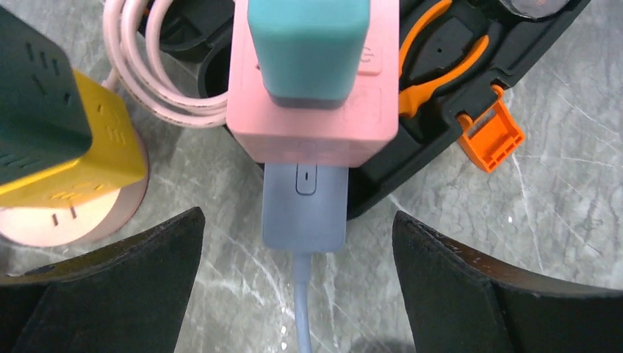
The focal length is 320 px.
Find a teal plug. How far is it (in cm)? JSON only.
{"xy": [308, 32], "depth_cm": 6.5}
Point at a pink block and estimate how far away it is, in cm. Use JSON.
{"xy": [291, 136], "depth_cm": 10.7}
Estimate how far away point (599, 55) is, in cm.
22.9
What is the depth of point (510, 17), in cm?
20.9
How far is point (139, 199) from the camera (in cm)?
22.4
